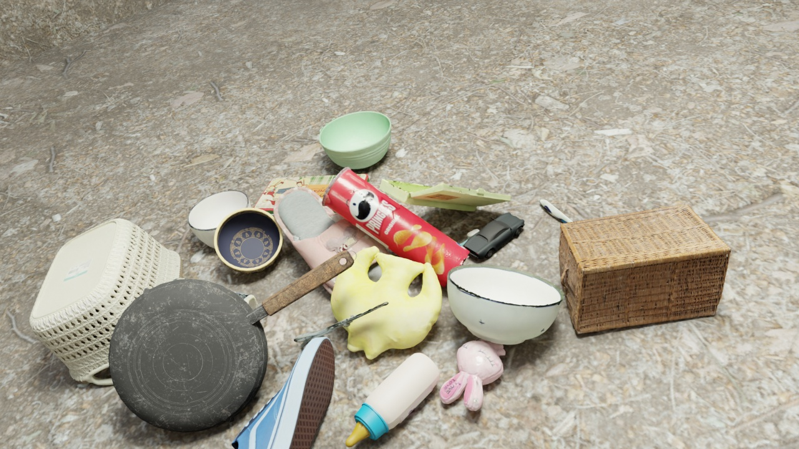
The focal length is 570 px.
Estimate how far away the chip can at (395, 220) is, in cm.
87.6
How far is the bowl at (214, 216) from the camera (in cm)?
105.5
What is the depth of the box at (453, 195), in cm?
93.5
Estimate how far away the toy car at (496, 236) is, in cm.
92.7
